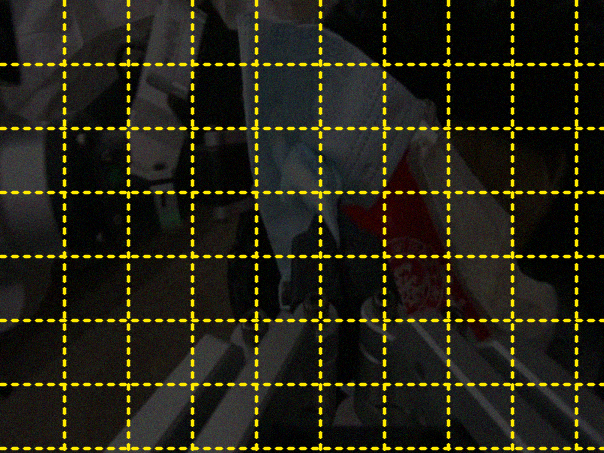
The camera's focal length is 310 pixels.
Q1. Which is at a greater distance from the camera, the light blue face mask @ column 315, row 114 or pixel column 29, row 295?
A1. pixel column 29, row 295

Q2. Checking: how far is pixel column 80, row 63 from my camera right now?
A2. 51.7 centimetres

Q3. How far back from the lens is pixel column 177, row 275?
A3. 78.8 centimetres

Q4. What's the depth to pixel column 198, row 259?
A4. 77.3 centimetres

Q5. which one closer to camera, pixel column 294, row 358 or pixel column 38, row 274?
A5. pixel column 294, row 358

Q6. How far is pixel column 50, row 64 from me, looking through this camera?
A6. 49.8 centimetres

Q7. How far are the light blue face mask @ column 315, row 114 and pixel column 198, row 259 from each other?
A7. 71.1 centimetres

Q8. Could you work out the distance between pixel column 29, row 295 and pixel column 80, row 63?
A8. 45.4 centimetres

